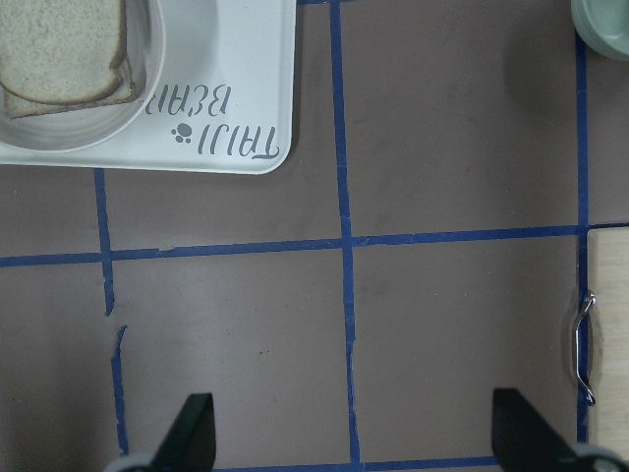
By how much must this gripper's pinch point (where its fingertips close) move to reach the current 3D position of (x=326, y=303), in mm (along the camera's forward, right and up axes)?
(307, -1, -11)

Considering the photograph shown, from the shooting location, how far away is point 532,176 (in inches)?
17.85

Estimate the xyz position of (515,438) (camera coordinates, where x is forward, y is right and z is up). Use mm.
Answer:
(128, 56, -57)

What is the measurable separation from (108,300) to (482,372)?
0.390 m

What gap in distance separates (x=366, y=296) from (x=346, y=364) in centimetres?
7.4

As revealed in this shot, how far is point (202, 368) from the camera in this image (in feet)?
1.551

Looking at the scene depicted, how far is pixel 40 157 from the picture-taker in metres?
0.456

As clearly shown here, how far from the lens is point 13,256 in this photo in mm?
464

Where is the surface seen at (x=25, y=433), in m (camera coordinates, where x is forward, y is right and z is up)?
(0.481, -0.309, -0.209)

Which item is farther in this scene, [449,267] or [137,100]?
[449,267]

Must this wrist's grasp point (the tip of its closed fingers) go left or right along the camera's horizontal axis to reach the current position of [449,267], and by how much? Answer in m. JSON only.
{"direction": "right", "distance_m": 0.123}

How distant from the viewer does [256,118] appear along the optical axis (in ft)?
1.480

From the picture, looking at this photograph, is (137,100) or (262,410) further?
(262,410)

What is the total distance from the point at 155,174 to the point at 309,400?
28.0 centimetres

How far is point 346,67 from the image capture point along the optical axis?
1.465ft

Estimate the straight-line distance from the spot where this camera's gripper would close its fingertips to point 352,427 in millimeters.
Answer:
350

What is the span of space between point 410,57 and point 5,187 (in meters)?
0.426

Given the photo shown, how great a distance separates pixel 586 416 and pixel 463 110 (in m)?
0.341

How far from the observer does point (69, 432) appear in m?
0.480

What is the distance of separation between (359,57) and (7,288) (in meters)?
0.425

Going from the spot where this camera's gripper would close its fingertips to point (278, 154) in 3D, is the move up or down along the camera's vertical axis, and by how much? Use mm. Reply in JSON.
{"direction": "up", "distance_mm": 138}

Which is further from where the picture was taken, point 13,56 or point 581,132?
point 581,132

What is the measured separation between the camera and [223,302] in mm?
467

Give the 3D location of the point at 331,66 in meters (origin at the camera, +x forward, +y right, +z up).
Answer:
(0.447, 0.015, 0.166)

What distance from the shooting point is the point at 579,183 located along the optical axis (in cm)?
45.3
